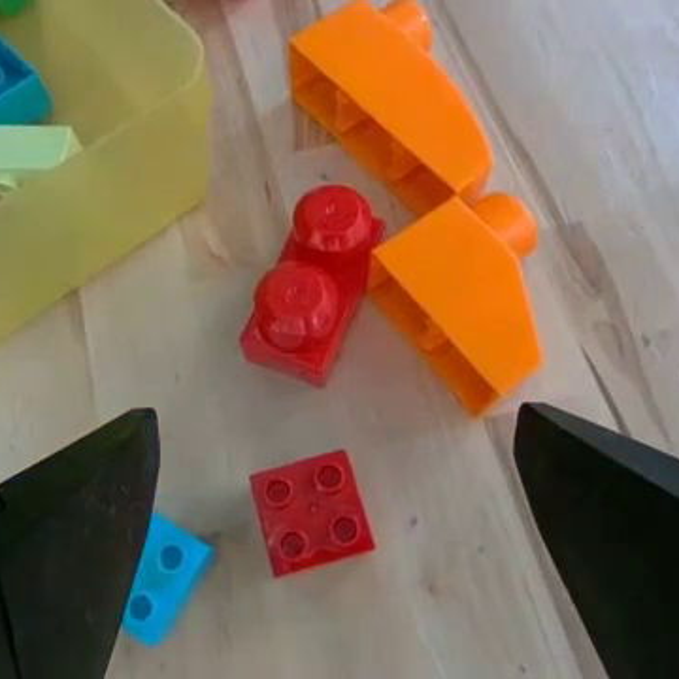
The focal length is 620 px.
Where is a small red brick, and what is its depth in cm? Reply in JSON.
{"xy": [314, 510], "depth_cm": 18.6}
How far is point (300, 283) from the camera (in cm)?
19.6
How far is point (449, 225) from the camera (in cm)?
20.8
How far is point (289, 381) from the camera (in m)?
0.223
